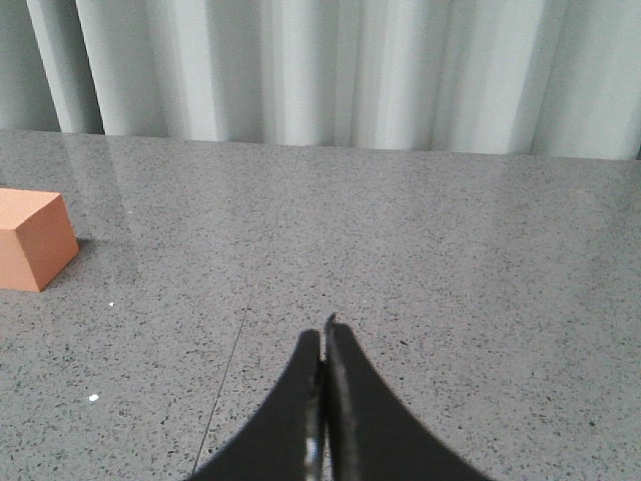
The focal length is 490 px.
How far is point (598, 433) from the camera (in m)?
0.303
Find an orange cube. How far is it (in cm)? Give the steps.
Location: (38, 245)
Edge pixels: (39, 191), (39, 291)
Span in the image = 291 - 191 = 100 px
Real span ≈ 8.3 cm
Distance = focal length × real span / span in the image = 490 × 8.3 / 100 = 40.7 cm
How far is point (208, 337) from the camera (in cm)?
36.6
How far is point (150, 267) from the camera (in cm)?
43.8
